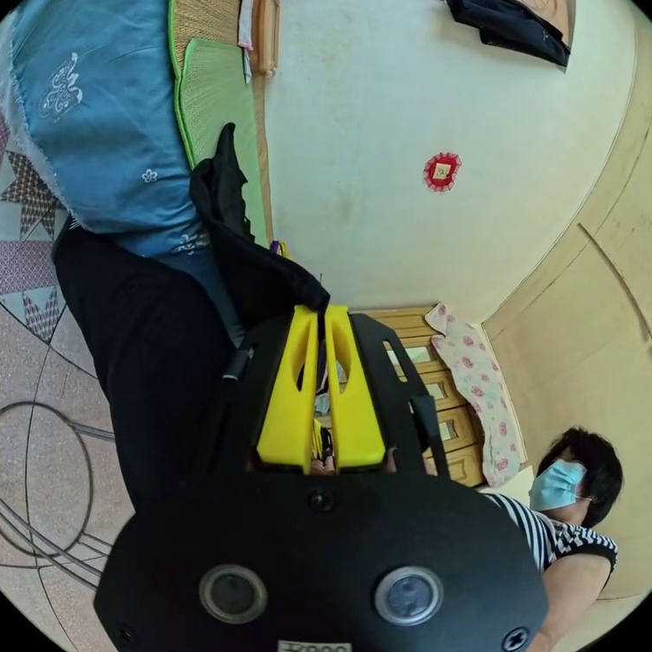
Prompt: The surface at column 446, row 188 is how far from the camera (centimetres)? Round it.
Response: 142 cm or so.

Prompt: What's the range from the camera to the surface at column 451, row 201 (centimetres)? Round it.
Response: About 151 cm.

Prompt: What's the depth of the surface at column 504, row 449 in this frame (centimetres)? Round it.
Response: Looks like 167 cm.

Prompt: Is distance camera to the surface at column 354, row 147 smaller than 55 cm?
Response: no

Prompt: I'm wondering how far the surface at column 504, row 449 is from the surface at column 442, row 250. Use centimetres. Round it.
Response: About 185 cm apart.

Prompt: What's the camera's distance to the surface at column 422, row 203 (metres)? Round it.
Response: Roughly 1.52 m.

